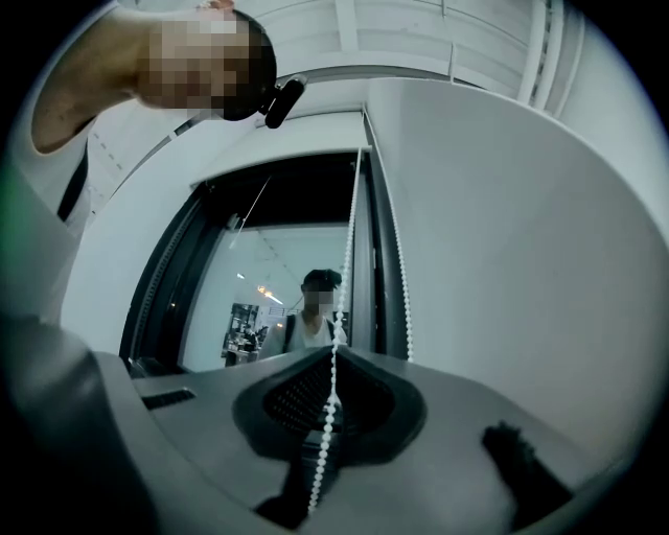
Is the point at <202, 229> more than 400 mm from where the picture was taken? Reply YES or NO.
YES
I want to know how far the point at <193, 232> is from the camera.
around 508 mm
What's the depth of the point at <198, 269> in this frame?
around 536 mm
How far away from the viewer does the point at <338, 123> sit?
around 596 mm
